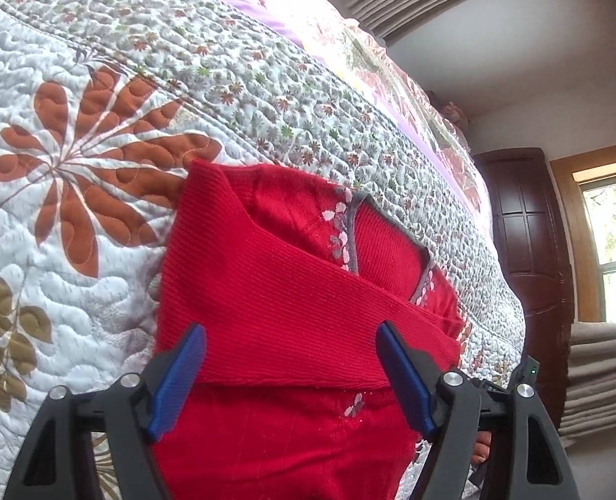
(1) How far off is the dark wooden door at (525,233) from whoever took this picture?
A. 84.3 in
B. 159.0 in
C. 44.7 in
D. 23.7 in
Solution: C
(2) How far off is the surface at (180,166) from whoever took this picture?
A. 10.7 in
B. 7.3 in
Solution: B
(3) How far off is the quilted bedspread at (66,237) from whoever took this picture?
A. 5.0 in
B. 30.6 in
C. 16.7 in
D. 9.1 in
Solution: A
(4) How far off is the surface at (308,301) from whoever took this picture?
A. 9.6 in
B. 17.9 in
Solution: A
